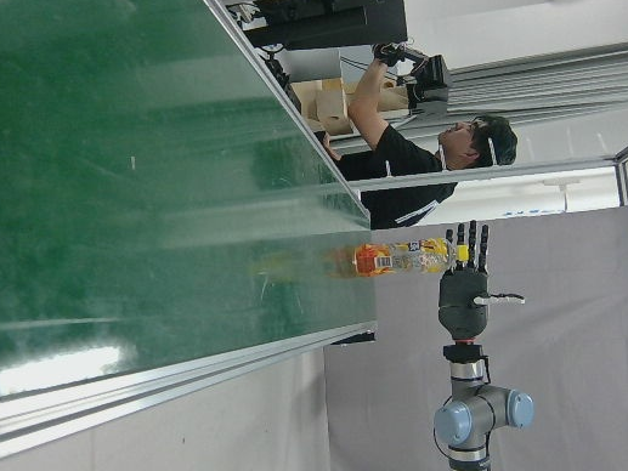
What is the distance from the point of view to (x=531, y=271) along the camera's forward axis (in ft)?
5.237

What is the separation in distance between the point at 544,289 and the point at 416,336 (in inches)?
15.35

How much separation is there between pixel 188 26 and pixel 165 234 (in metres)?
0.149

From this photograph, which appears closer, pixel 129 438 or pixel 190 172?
pixel 190 172

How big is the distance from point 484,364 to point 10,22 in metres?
1.210

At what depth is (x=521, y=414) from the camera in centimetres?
115.3

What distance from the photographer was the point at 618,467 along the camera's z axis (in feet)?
4.819

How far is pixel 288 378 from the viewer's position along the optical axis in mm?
1296

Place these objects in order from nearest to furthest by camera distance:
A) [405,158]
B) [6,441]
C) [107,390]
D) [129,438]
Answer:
[6,441], [107,390], [129,438], [405,158]

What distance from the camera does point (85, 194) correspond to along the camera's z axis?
244 millimetres

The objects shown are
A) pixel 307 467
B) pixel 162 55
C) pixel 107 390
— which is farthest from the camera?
pixel 307 467

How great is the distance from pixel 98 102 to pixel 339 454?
1.542 m

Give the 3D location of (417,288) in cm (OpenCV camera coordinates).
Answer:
(30.5, 15.6, 165.1)

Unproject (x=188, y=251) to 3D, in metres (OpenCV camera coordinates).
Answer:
(-0.077, 0.010, 0.348)

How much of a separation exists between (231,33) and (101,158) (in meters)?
0.241

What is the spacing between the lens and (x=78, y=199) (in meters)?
0.238

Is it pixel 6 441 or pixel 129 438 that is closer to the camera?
pixel 6 441

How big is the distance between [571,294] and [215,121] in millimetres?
1421

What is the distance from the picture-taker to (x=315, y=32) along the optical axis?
1.181m

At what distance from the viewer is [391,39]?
4.554 feet

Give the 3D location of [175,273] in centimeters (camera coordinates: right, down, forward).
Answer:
(-8.0, 2.2, 32.7)

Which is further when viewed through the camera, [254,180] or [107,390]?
[254,180]

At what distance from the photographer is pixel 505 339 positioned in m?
1.587
